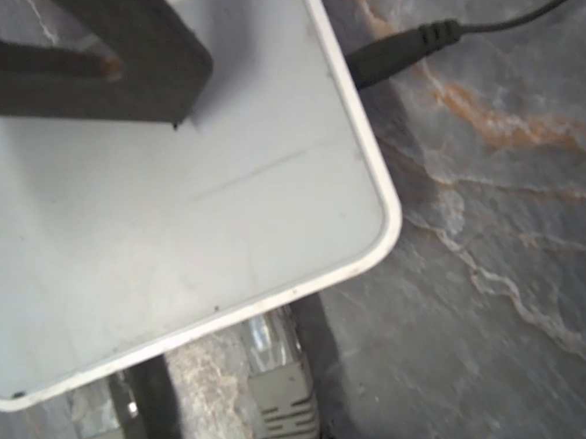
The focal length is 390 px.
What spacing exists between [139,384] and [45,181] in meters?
0.055

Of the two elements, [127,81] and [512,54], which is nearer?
[127,81]

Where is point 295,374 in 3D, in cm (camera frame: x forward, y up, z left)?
(8.5, -3.2, -0.1)

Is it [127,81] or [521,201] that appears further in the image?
[521,201]

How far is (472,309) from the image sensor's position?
3.71 inches

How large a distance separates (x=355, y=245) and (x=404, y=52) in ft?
0.151

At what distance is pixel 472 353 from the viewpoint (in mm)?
93

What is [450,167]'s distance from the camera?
0.098 meters

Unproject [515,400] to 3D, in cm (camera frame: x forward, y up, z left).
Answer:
(9.1, -4.0, -5.2)

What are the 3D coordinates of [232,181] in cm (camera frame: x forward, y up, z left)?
(8.5, 0.8, 1.3)

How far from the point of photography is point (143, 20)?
6.6 centimetres

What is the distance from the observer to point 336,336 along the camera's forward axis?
99 millimetres

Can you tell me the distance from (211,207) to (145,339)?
31 millimetres

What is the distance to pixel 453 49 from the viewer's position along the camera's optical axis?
10.1 centimetres

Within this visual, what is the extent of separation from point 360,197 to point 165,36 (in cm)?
4.5

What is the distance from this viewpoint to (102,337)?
0.085m

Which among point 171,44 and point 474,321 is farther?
point 474,321

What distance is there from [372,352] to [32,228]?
8.6cm

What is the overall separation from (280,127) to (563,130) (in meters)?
0.068

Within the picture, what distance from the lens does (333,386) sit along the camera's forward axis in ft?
0.320

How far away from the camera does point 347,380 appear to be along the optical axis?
0.318 feet
